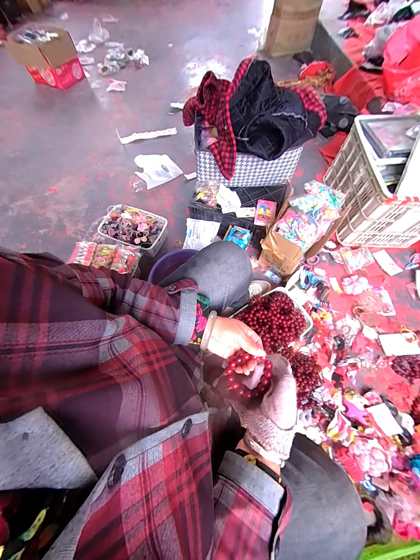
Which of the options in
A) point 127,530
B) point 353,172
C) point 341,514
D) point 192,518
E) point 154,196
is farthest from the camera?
point 154,196

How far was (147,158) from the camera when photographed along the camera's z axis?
122.9 centimetres

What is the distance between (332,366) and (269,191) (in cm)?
76.6

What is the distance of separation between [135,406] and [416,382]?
3.407 feet

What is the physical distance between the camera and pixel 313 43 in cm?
176.1

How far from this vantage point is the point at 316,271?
2.959 feet

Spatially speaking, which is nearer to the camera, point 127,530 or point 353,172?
point 127,530

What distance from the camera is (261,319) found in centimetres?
70.3

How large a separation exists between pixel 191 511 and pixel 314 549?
0.830ft

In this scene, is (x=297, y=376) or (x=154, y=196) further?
(x=154, y=196)

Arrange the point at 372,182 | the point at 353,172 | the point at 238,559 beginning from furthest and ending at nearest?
the point at 353,172 → the point at 372,182 → the point at 238,559

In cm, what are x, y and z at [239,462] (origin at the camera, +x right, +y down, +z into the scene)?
(4.2, 26.1, 27.8)

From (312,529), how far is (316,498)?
3.5cm

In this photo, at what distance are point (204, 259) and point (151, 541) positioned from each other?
355 millimetres

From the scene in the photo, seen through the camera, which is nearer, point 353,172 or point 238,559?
point 238,559

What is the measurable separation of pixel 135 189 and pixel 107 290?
1.068 m

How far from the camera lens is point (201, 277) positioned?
0.396 metres

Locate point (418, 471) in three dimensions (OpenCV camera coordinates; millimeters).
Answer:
(611, 562, 567)

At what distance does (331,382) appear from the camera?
2.323 feet

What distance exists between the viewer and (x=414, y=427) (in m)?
0.653

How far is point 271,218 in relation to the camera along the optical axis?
798 millimetres

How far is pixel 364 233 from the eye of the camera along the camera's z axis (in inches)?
34.54

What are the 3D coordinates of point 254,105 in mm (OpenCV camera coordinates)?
(142, -560, 622)
